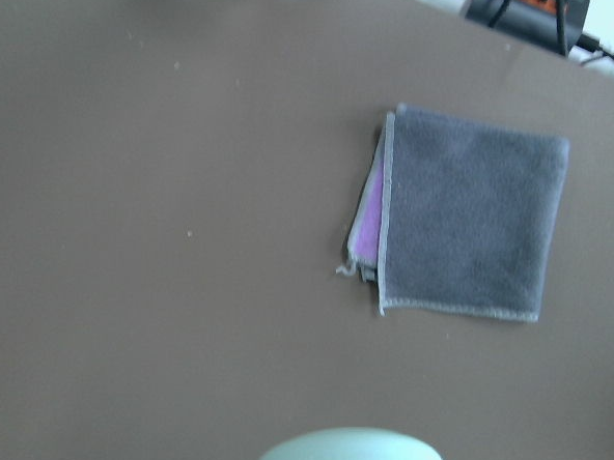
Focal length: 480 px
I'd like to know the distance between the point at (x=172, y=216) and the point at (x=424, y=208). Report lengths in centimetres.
It comes to 18.2 centimetres.
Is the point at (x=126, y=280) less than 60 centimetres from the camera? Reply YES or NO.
YES
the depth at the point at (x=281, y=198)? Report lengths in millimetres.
347 millimetres.
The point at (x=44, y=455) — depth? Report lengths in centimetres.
Roughly 35.4 centimetres from the viewpoint.
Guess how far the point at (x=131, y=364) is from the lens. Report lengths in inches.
Around 13.8 inches.
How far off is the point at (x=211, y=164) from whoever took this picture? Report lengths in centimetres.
That's 35.4 centimetres.
